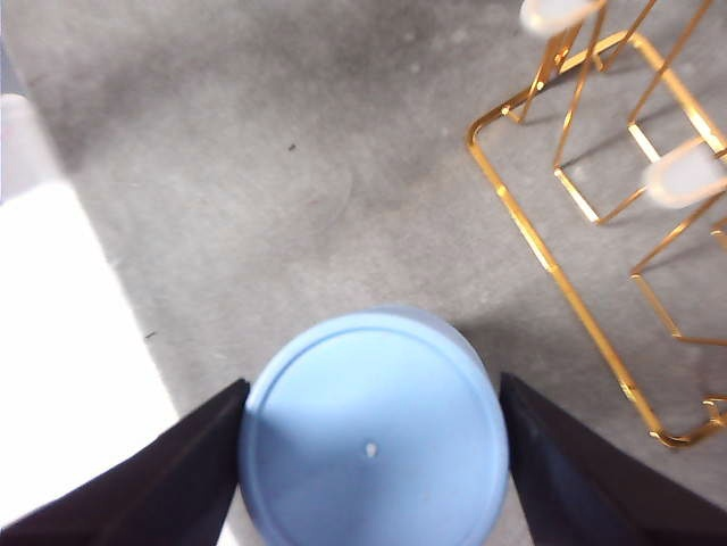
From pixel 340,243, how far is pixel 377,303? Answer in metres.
About 0.047 metres, straight-line.
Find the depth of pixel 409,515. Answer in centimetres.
9.8 centimetres from the camera.
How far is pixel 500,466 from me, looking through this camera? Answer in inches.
Around 3.8 inches.
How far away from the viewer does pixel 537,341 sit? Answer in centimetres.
Somewhere near 31.1 centimetres.
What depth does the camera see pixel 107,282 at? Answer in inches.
14.1 inches or so.
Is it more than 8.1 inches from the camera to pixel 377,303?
yes
